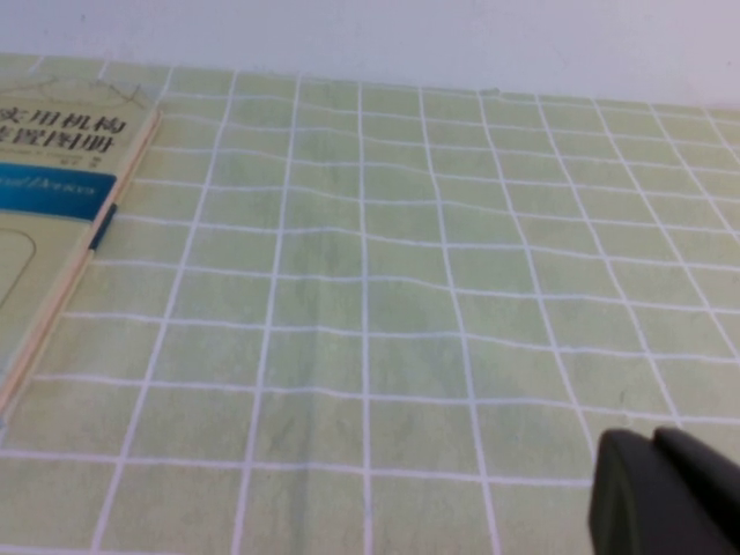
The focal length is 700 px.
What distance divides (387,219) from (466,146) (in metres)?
0.119

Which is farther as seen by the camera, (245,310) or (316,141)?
(316,141)

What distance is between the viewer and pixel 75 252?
13.03 inches

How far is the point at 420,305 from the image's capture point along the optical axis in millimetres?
365

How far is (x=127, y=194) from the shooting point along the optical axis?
1.348 feet

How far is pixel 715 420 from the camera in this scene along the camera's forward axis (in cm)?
32.7

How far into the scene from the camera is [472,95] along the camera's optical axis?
574 mm

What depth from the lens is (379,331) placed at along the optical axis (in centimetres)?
34.7

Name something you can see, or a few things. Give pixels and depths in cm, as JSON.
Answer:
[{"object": "book", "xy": [52, 198], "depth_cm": 36.0}]

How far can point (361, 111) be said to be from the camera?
53.0 centimetres

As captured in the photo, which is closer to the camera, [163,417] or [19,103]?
[163,417]

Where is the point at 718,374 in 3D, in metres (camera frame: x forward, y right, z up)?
(0.351, 0.174, -0.040)

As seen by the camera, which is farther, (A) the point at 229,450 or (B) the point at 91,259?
(B) the point at 91,259

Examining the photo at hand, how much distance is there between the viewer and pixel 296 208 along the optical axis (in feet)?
1.380

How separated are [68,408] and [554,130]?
406 mm

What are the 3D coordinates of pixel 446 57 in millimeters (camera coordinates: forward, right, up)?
(569, 64, 190)

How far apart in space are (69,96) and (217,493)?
0.301m

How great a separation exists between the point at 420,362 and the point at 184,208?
0.563 ft
